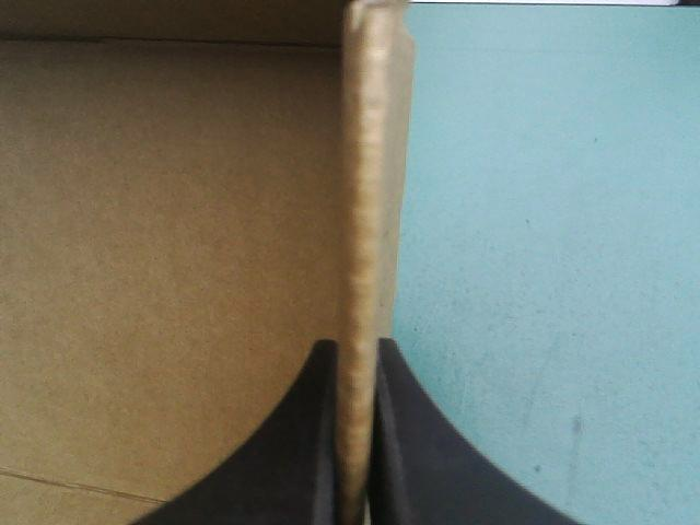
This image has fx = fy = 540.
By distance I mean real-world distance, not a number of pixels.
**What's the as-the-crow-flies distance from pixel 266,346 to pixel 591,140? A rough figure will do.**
Straight line: 35 cm.

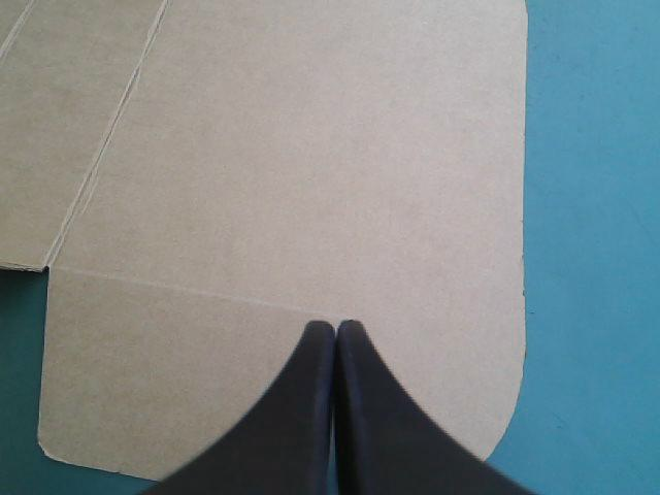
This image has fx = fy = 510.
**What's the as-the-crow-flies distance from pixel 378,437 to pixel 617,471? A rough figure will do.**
Straight line: 27 cm.

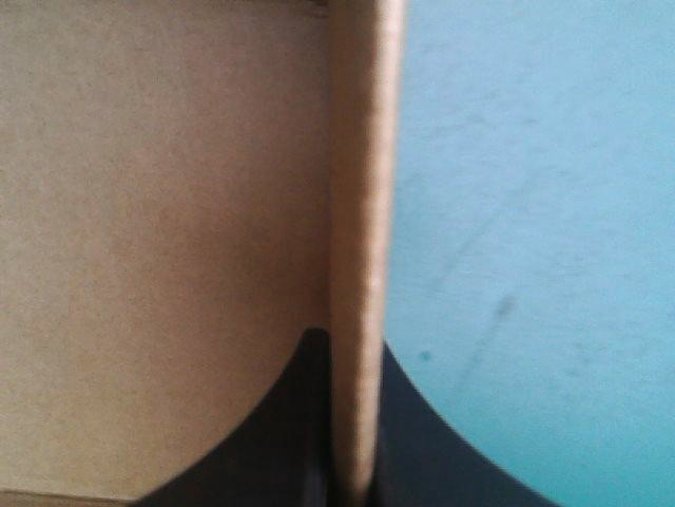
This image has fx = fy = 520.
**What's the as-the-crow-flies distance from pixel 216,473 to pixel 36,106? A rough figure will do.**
Straight line: 15 cm.

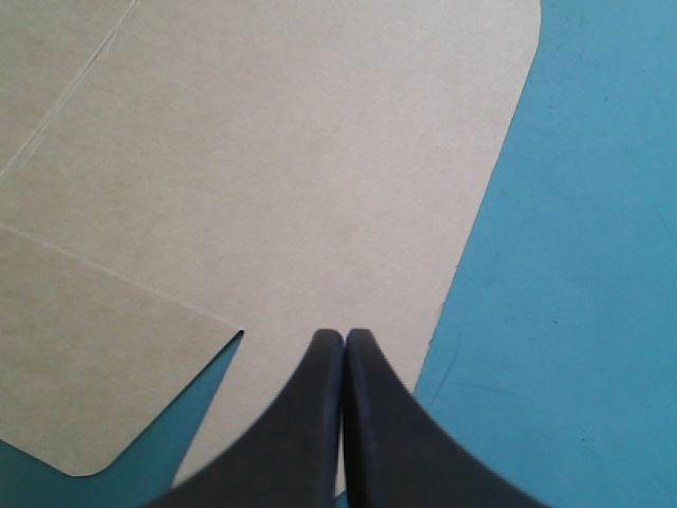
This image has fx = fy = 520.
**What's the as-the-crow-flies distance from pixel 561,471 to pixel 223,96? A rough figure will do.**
Straight line: 30 cm.

